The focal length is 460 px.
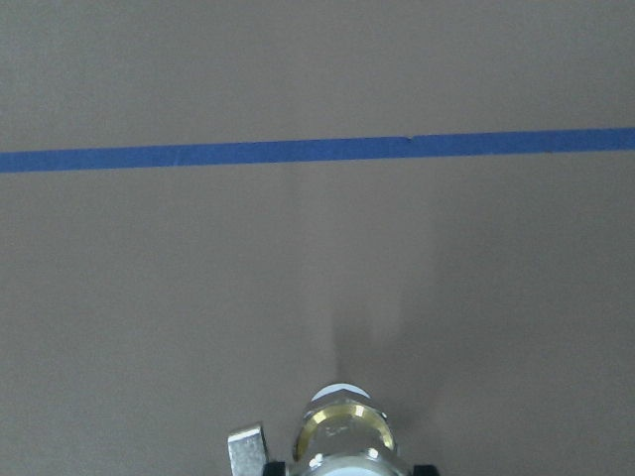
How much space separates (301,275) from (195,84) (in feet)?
0.349

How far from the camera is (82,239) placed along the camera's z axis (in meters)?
0.228

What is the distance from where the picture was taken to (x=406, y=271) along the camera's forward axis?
221 mm

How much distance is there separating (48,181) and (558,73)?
253 millimetres

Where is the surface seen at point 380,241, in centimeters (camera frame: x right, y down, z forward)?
(3.0, 0.1, 22.2)

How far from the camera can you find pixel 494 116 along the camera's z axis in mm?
219

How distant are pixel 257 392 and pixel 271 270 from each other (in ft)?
0.195

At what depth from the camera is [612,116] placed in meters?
0.216

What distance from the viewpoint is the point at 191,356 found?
0.739 ft

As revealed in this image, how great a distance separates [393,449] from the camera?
171mm

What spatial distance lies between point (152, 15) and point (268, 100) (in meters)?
0.072

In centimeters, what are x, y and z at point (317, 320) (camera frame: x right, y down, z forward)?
(0.0, 3.9, 22.1)

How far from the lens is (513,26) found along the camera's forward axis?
218 millimetres

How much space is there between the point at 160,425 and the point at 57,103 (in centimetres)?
16.8

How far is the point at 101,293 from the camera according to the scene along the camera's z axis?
22.8cm

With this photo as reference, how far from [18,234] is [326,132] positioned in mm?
162

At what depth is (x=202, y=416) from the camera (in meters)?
0.225

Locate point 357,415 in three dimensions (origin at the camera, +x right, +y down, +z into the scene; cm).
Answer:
(1.6, 6.9, 18.1)
